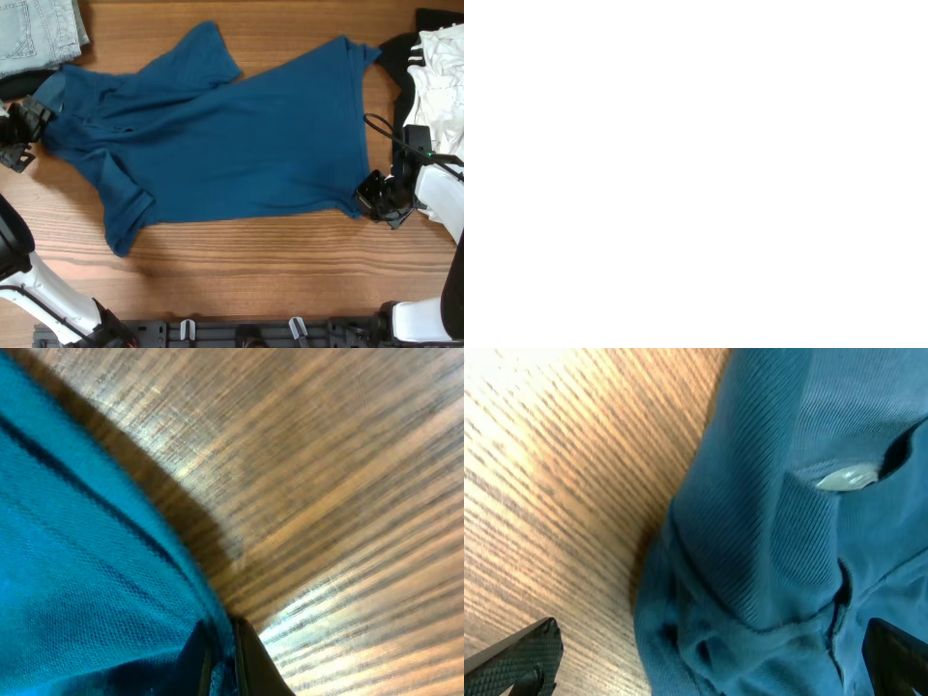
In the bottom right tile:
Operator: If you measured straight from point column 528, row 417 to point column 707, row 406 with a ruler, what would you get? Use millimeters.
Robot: 59 mm
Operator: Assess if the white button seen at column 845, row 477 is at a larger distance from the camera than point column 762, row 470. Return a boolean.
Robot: True
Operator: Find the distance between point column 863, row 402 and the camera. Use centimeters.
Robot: 13.3 cm
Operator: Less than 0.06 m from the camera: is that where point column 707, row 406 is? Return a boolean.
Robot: False
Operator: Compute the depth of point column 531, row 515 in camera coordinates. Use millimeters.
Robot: 108 mm
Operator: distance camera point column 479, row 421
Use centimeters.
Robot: 9.5 cm
